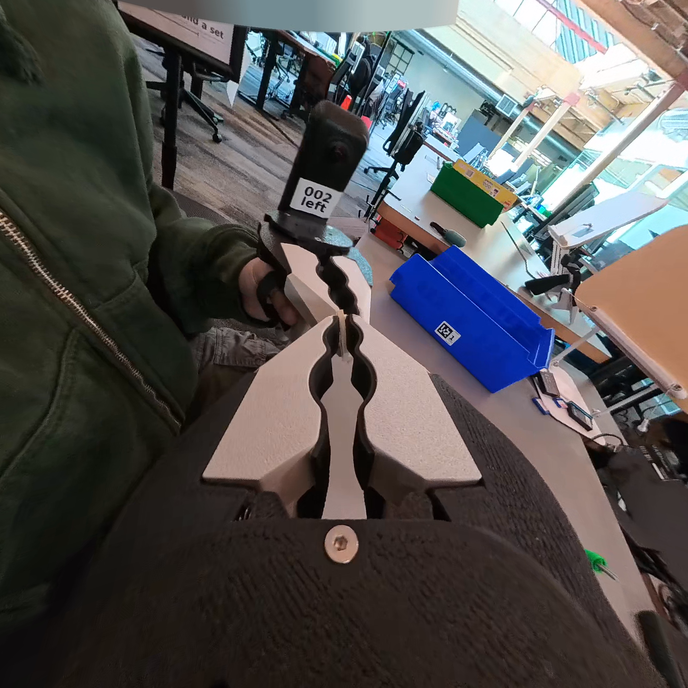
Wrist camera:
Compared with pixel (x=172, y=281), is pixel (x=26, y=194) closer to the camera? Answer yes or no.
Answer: yes
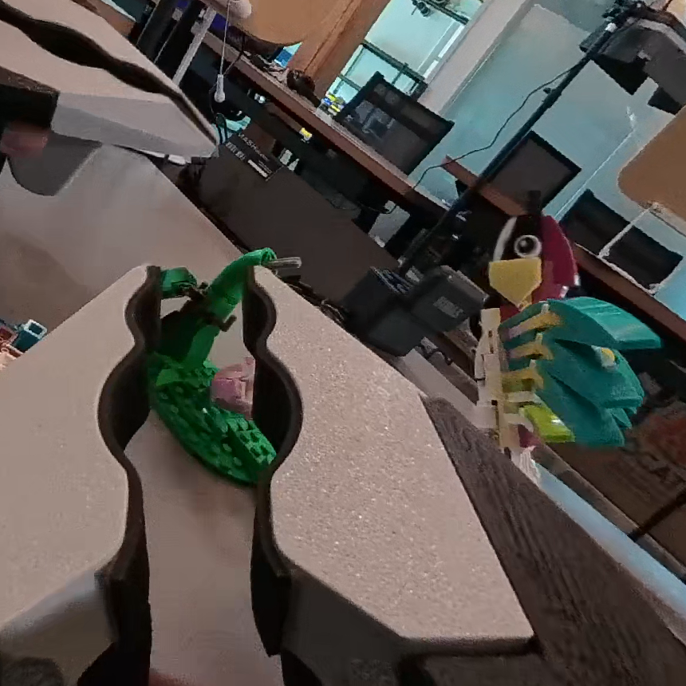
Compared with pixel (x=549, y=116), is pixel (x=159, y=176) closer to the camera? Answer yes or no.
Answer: yes
